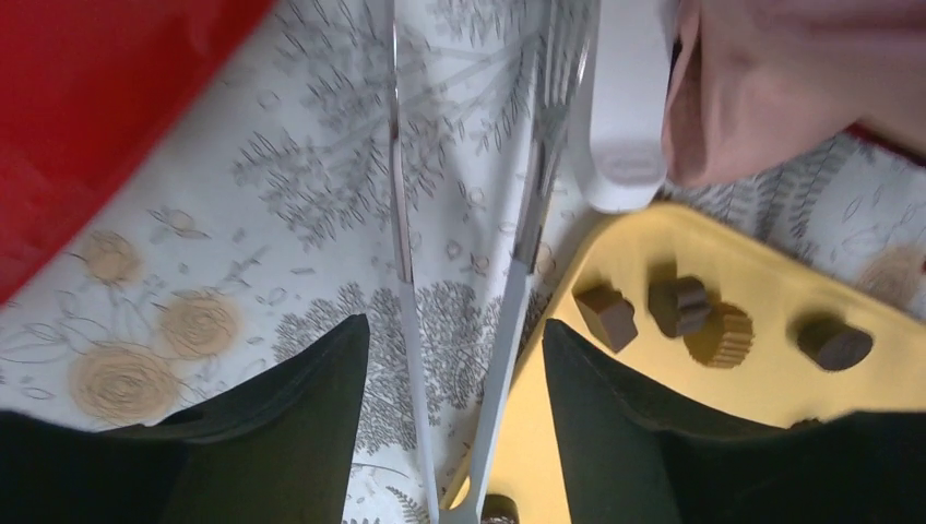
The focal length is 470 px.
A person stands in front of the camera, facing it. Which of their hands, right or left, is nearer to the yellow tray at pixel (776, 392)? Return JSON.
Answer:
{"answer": "left"}
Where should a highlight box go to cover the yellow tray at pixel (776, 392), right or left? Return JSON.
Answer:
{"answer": "right"}
